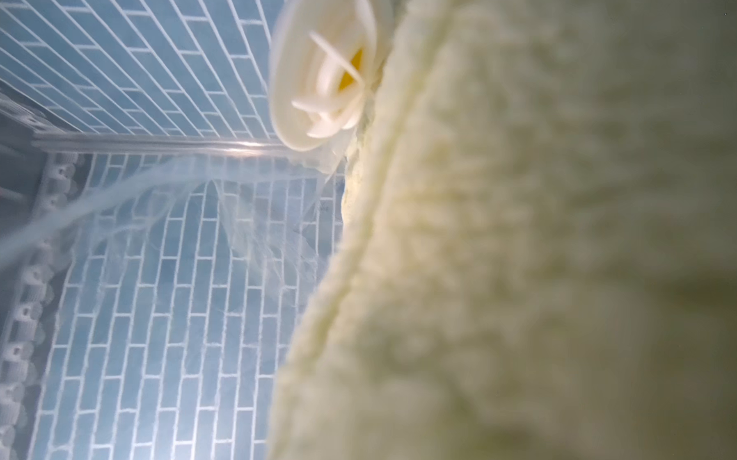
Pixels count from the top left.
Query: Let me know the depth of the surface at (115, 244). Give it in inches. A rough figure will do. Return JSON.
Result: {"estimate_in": 26}
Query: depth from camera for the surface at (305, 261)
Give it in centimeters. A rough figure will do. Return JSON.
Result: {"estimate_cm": 67}
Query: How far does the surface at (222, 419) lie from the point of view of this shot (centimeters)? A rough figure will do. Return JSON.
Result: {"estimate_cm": 58}
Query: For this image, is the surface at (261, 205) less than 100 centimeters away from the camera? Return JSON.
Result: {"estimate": true}
